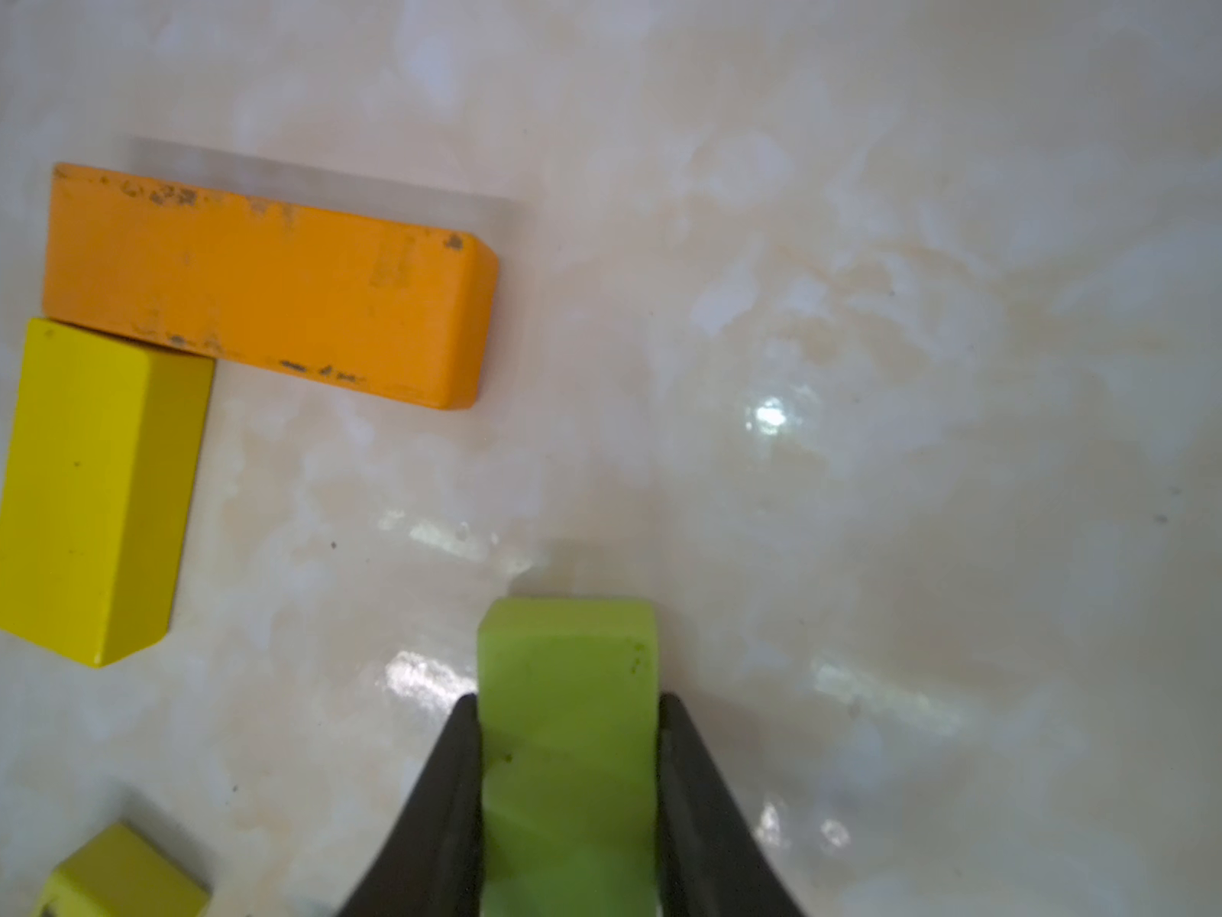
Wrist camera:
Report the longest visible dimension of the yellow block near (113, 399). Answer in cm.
~6.0 cm
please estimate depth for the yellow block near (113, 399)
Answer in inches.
~3.8 in
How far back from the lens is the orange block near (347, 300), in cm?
~8.9 cm
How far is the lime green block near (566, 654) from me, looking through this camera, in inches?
~3.2 in
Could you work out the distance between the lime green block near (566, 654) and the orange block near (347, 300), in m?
~0.067 m
